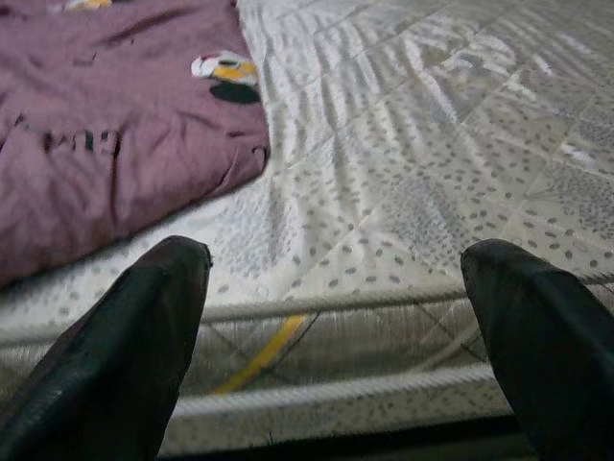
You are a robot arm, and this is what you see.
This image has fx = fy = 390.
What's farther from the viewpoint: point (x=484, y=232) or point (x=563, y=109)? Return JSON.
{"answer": "point (x=563, y=109)"}
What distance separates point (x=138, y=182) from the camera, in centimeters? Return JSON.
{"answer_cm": 30.1}
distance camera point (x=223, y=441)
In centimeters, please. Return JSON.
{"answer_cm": 34.1}
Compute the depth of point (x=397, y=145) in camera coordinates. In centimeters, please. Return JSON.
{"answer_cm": 39.9}
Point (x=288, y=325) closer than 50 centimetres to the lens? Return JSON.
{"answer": true}
